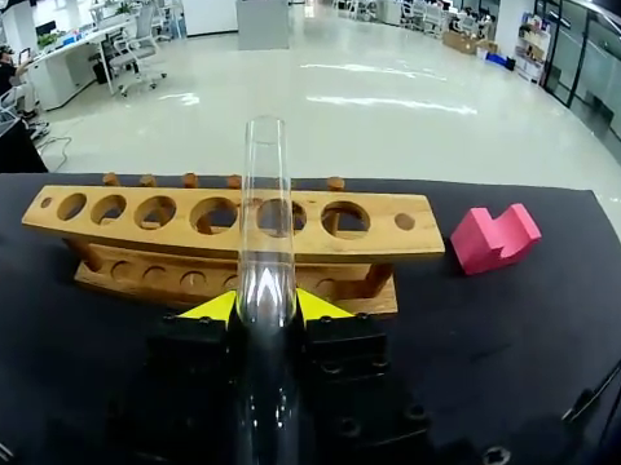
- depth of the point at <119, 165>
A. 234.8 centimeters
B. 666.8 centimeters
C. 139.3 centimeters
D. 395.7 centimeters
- C. 139.3 centimeters
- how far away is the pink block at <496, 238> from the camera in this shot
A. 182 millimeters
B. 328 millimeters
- A. 182 millimeters
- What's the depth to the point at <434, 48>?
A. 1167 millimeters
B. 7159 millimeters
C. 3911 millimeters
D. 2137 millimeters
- C. 3911 millimeters
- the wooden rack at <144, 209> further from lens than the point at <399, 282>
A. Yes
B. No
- B. No
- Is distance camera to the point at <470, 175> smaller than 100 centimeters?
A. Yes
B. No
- B. No
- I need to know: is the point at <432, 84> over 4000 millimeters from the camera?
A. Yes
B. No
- B. No
